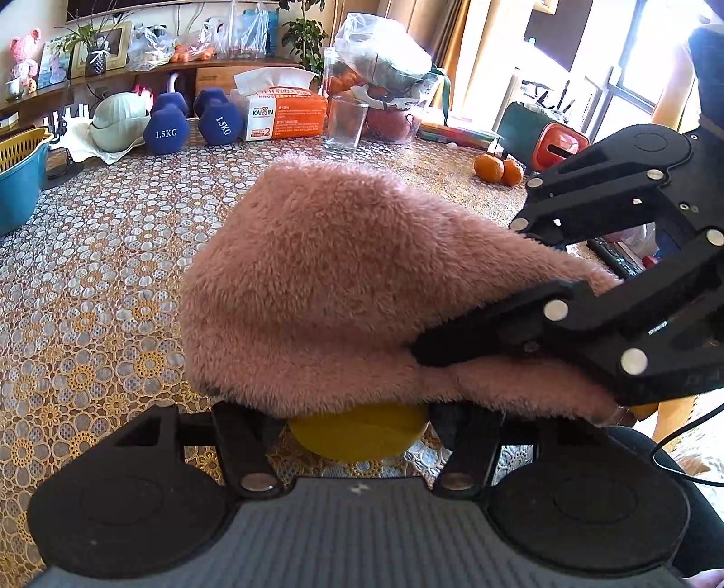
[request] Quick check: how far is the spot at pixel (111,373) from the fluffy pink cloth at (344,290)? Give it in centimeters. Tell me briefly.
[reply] Straight-line distance, the spot at pixel (111,373) to the fluffy pink cloth at (344,290): 16.8 cm.
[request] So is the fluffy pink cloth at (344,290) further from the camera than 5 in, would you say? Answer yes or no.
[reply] No
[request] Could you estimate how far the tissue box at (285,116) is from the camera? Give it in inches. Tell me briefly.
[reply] The z-distance from the camera to the tissue box at (285,116) is 17.0 in.
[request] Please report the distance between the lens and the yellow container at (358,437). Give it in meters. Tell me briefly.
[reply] Looking through the camera, the yellow container at (358,437) is about 0.128 m away.
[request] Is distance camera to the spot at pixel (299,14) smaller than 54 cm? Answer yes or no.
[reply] No
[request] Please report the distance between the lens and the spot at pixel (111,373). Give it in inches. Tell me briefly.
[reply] Measured from the camera, the spot at pixel (111,373) is 6.3 in away.
